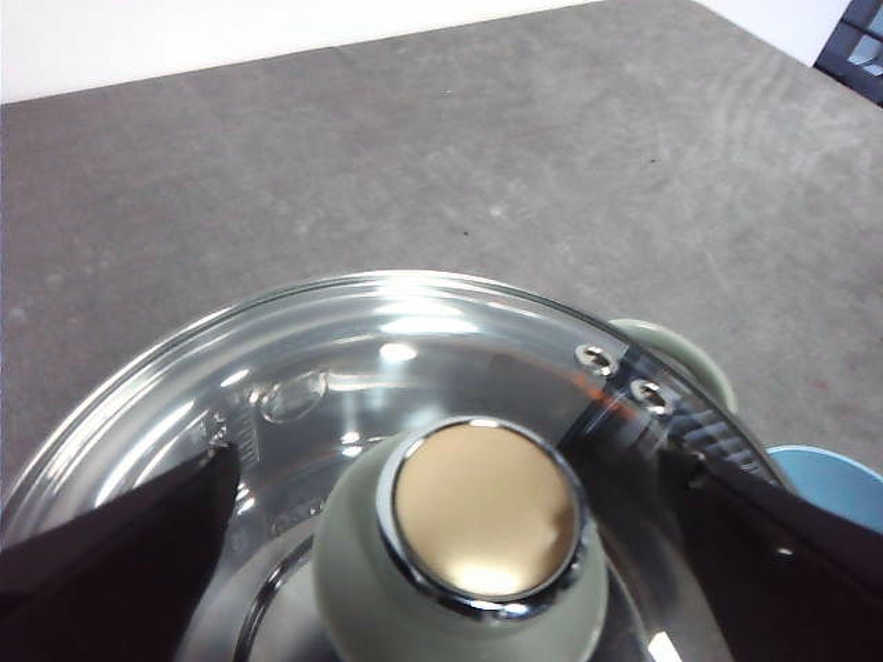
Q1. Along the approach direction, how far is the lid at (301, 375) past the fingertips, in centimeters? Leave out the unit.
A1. 9.3

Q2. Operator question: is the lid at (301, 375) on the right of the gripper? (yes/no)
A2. No

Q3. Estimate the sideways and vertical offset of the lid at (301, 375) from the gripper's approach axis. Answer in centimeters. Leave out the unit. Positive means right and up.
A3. (-5.5, -2.3)

